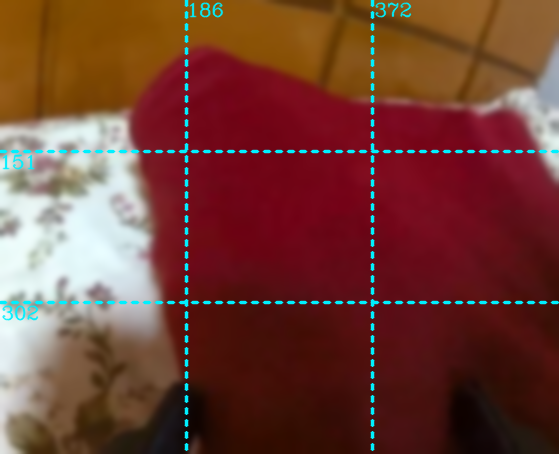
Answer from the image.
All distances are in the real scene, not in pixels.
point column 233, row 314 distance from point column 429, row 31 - 70.5 centimetres.
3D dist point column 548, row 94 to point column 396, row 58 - 62.4 centimetres.
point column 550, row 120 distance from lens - 80.8 centimetres.
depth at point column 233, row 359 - 11.7 centimetres.
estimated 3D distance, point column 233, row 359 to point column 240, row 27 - 46.8 centimetres.
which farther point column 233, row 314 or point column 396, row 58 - Point column 396, row 58.
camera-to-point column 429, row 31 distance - 66.5 centimetres.
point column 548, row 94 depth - 98.3 centimetres.
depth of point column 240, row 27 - 49.0 centimetres.
